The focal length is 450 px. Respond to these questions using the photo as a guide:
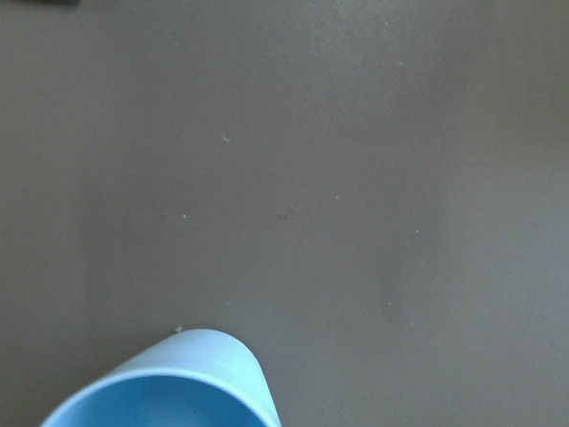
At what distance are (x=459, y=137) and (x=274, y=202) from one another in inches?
3.66

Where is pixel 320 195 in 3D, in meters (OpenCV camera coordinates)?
(0.017, -0.009, 0.207)

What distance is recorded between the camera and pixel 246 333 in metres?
0.205

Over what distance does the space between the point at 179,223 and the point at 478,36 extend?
166 mm

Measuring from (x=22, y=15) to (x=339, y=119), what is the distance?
15.1 cm

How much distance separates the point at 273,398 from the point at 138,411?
59mm

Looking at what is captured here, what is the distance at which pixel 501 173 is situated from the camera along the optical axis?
0.691ft

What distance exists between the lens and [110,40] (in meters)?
0.204

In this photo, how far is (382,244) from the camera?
0.208m

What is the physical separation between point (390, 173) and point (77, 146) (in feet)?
0.471

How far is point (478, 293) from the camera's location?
0.210 metres

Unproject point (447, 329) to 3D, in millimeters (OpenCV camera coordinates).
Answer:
(77, 55, 209)

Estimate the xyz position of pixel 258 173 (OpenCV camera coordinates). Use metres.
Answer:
(-0.012, -0.018, 0.206)

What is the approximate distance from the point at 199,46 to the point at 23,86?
8.1 cm

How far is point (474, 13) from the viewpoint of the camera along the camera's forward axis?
0.211m

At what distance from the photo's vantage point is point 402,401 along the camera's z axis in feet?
0.682

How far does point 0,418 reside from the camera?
0.201 meters

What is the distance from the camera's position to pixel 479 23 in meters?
0.211
